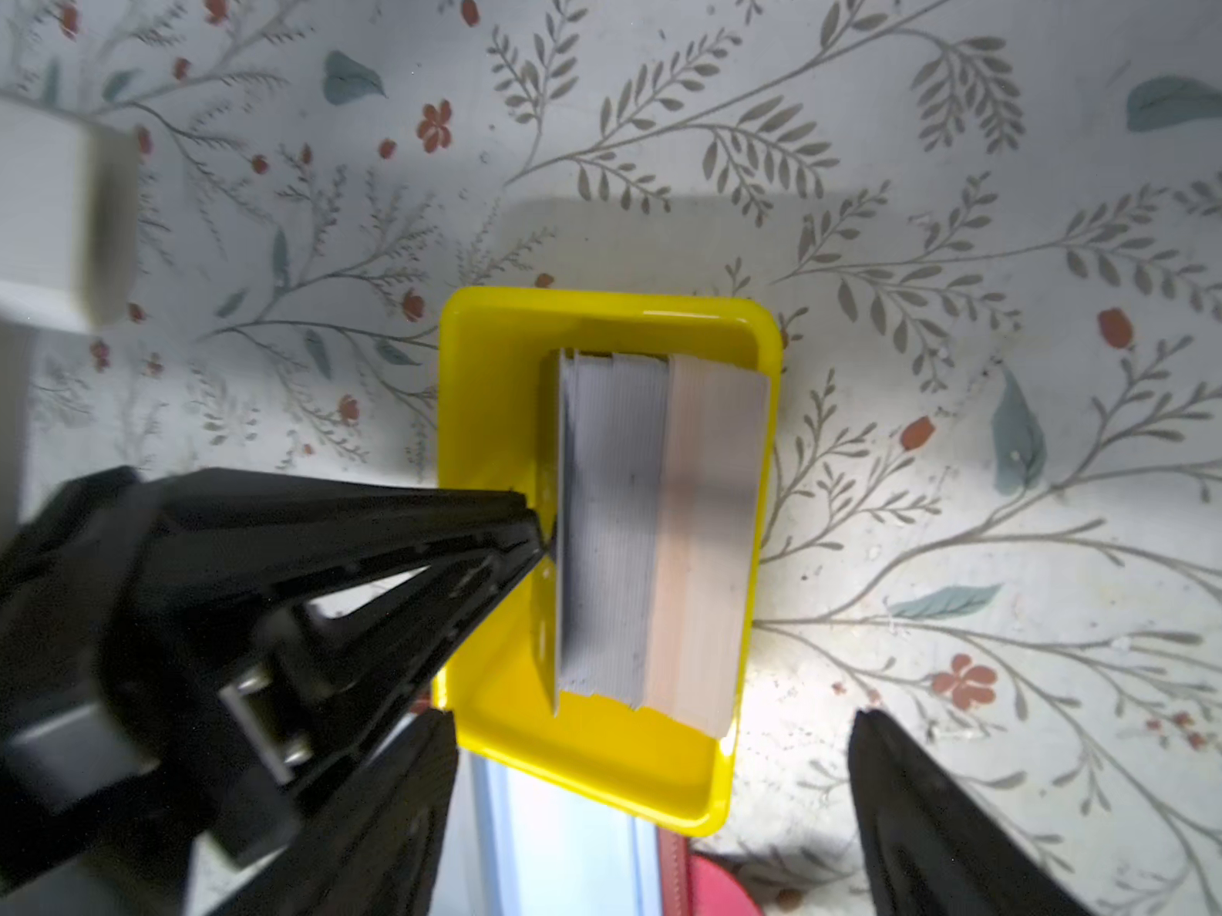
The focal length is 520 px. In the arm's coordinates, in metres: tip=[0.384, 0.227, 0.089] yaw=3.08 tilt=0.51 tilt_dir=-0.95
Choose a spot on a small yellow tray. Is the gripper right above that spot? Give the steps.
Small yellow tray: pixel (493, 345)
Where the gripper would land: (706, 661)
Error right in the picture ≈ -0.066 m
Error up in the picture ≈ 0.073 m
Picture right, in the arm's axes = (cos(yaw), sin(yaw)) = (cos(3.08), sin(3.08)) = (-0.998, 0.062)
Picture up, in the arm's axes = (-sin(yaw), cos(yaw)) = (-0.062, -0.998)
Move = error right × picture right + error up × picture up = -0.066 × (-0.998, 0.062) + 0.073 × (-0.062, -0.998) = (0.061, -0.077) m
Goal = tip + move = (0.384, 0.227) + (0.061, -0.077) = (0.445, 0.150) m
Distance to move = √(0.061² + (-0.077)²) = 0.098 m
Lined up (within 0.02 m)? 0.098 ≥ 0.02, so no
